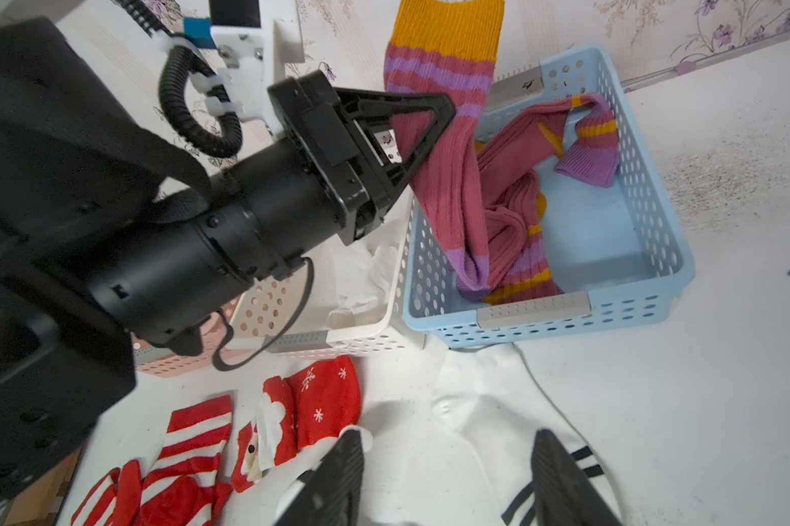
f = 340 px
Reading the camera's view from left to right, is the gripper reached after the white sock at column 490, row 404?

no

From the wrist camera's view, which side of the white sock at column 490, row 404 faces toward the gripper: right or left?

left

